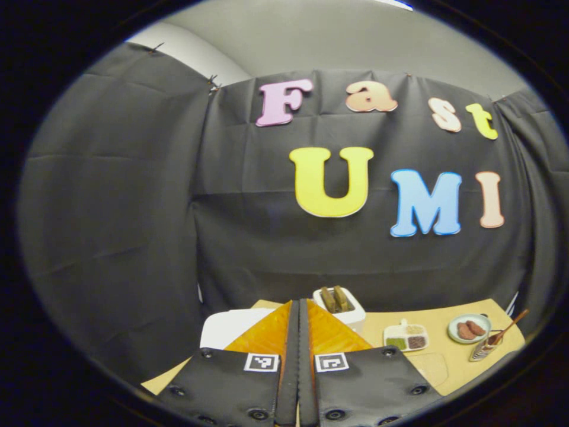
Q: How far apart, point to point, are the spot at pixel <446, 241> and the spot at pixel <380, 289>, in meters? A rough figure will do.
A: Close to 0.43 meters.
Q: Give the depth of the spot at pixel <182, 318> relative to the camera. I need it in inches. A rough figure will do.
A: Approximately 31 inches.
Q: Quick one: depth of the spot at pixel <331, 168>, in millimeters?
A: Its depth is about 821 millimeters.
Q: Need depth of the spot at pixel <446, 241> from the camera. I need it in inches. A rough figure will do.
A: About 26 inches.
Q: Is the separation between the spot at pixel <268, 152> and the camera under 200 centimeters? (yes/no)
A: yes
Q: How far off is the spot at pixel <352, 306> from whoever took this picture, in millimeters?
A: Roughly 539 millimeters from the viewpoint.
